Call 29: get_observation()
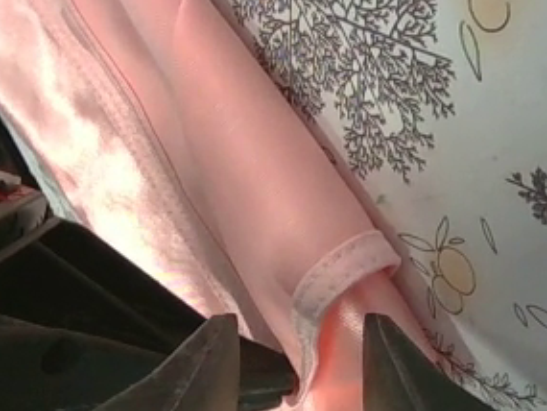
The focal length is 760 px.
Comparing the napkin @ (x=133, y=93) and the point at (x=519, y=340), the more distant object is the napkin @ (x=133, y=93).
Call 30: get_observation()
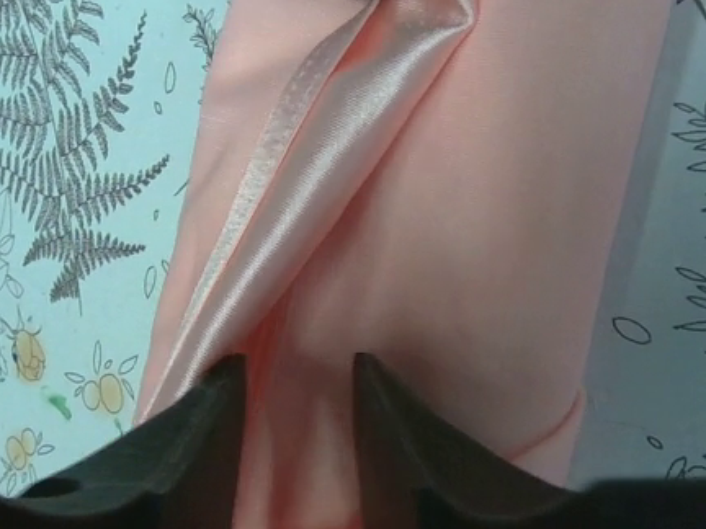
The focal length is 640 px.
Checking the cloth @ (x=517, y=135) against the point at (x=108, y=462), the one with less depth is the point at (x=108, y=462).
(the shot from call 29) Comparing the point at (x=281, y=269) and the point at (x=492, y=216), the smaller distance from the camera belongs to the point at (x=492, y=216).
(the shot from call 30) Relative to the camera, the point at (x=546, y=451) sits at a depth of 132 mm.
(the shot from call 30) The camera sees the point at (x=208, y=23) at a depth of 176 mm.
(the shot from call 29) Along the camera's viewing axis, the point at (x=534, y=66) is 111 mm out.
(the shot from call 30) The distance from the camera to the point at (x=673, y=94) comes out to 124 mm.
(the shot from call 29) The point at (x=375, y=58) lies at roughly 143 mm from the camera.
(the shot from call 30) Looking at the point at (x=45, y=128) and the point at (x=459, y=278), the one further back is the point at (x=45, y=128).
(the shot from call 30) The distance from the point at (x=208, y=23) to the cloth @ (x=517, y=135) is 94 mm.
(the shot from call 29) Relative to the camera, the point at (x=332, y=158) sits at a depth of 168 mm.
